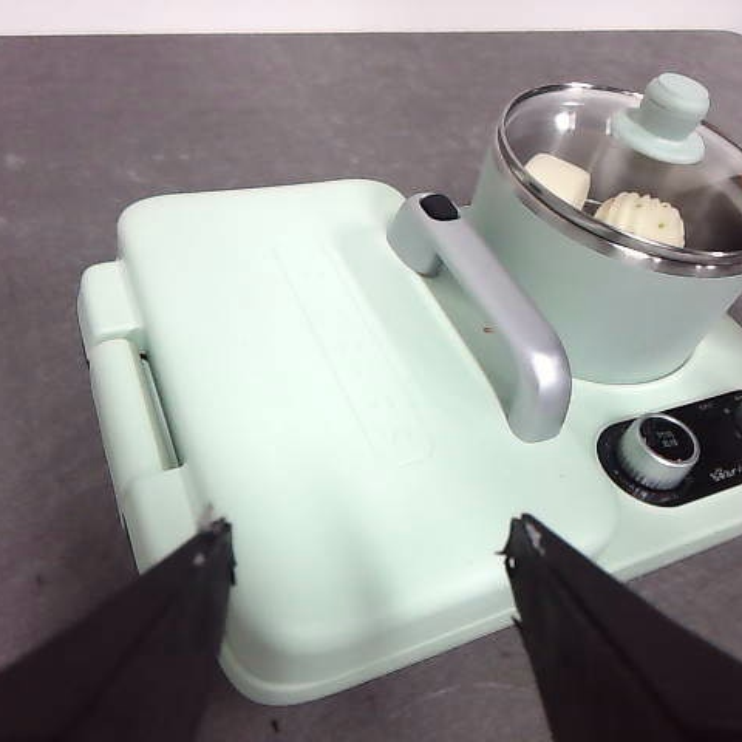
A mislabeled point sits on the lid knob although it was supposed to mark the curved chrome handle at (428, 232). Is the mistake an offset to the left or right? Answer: right
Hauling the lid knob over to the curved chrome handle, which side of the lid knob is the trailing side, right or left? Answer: right
